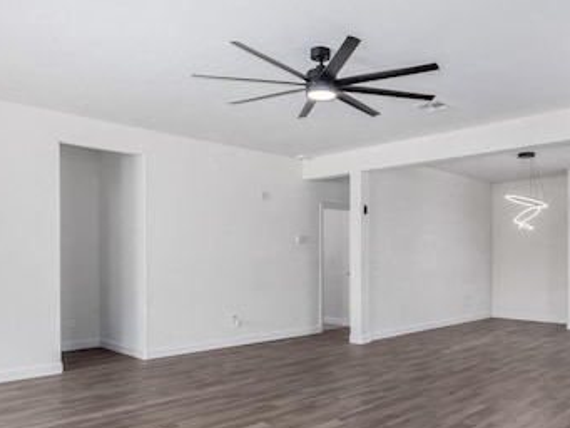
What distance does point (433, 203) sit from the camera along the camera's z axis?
28.1 ft

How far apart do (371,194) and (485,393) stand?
12.2 ft

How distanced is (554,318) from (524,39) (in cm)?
681

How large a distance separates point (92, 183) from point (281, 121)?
3148mm

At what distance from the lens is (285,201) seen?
25.6 ft

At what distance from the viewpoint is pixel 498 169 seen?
27.4 feet

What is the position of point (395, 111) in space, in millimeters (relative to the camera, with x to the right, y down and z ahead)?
(1131, -1033, 5245)

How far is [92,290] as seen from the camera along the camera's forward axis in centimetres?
740

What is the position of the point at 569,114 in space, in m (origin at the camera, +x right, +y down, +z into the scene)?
(2.81, -0.99, 4.90)

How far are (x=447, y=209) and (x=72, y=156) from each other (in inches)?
229

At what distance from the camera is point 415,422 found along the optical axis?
362 cm

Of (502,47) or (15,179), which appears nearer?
(502,47)

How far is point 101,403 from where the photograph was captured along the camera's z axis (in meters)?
4.47

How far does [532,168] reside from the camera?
26.9 feet

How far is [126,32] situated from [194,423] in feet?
9.03

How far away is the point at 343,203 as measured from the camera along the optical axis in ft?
28.4

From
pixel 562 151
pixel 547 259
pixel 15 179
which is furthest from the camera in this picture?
pixel 547 259

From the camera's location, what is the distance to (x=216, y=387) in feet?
16.1

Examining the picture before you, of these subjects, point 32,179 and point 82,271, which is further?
point 82,271

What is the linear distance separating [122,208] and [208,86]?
2.76 m

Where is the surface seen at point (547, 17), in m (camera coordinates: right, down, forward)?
(1.62, -1.21, 3.12)

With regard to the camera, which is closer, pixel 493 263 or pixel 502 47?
pixel 502 47

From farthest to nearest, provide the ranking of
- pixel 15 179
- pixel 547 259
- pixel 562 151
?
pixel 547 259
pixel 562 151
pixel 15 179
